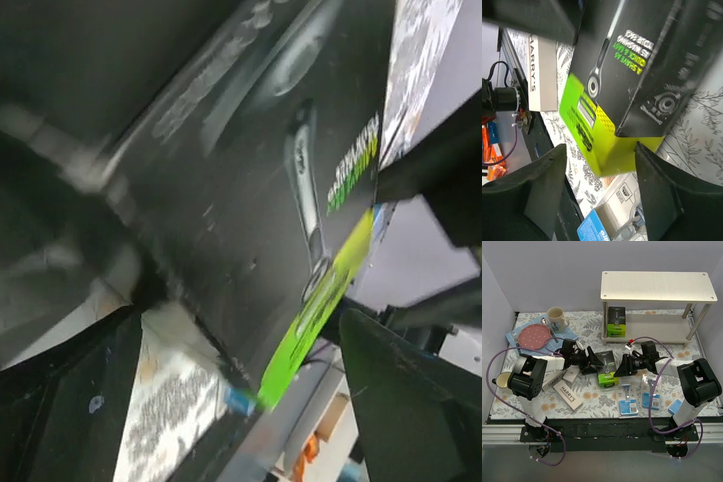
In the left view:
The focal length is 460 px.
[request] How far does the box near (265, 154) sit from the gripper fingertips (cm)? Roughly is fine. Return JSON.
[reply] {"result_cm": 6}
